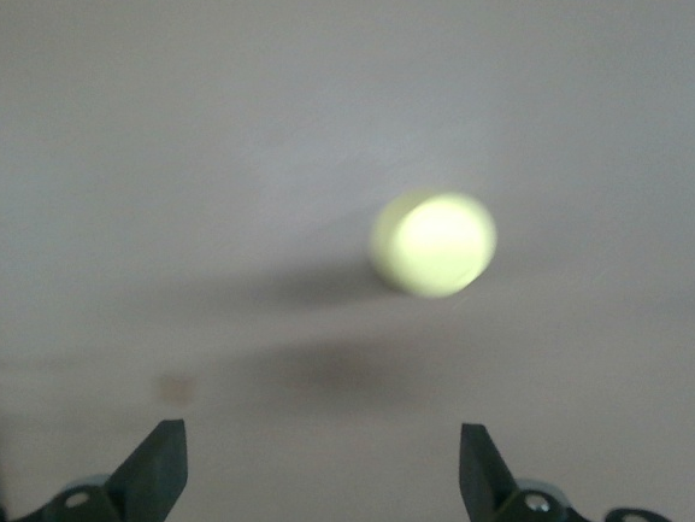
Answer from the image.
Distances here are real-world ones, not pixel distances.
The segment joining the spot at pixel (301, 92) and the spot at pixel (222, 289) has a length of 16.2 centimeters.
From the look of it, the spot at pixel (612, 421) is 36.9 centimeters from the camera.
The spot at pixel (277, 189) is at a depth of 35.6 centimeters.
Measured in 3D, the distance from the spot at pixel (277, 189) to the spot at pixel (178, 406) is 19.0 centimeters.
The Euclidean distance from the spot at pixel (612, 421) to the spot at pixel (647, 212) measures 16.9 centimeters.
The z-distance from the camera to the spot at pixel (178, 406) is 37.4 centimeters.
The z-distance from the camera to the spot at pixel (647, 212) is 35.3 centimeters.
Relative to the camera, the spot at pixel (301, 92) sits at a depth of 34.9 centimeters.
